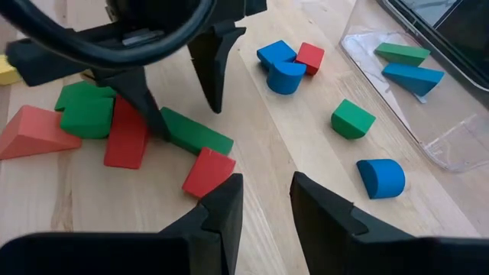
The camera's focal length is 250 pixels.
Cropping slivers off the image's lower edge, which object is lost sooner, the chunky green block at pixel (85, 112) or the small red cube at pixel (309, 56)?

The chunky green block

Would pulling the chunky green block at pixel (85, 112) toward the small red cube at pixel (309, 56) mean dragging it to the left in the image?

No

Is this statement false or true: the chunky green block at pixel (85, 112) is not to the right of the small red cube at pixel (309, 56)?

True

